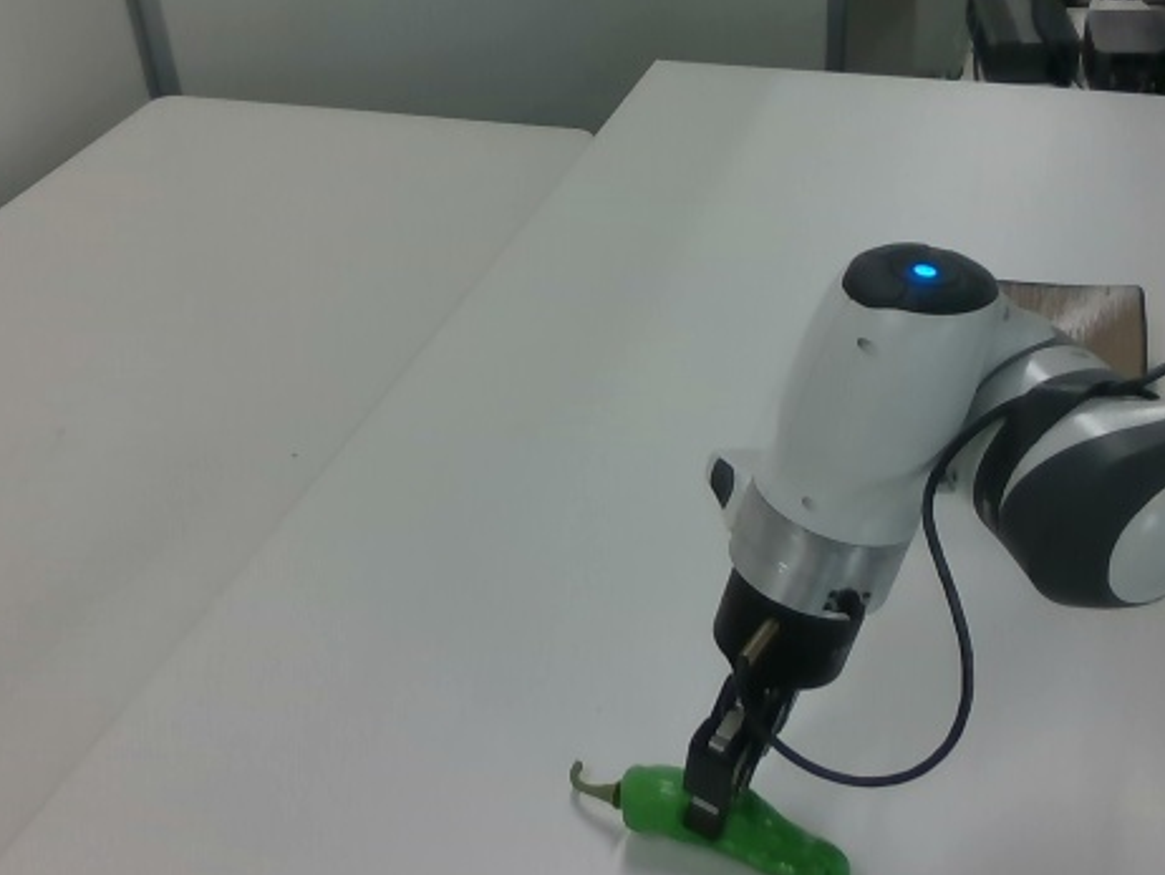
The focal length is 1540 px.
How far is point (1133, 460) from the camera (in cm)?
68.2
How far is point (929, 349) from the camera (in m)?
0.693
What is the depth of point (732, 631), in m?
0.805
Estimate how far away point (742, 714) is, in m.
0.814
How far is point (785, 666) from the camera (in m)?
0.794
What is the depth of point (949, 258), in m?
0.725
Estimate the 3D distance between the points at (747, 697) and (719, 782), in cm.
4.7
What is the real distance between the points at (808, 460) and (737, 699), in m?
0.149
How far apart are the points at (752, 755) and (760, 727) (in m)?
0.017
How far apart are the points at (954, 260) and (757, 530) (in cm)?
16.2
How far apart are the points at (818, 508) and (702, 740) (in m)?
0.145
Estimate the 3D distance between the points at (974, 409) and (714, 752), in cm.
22.0
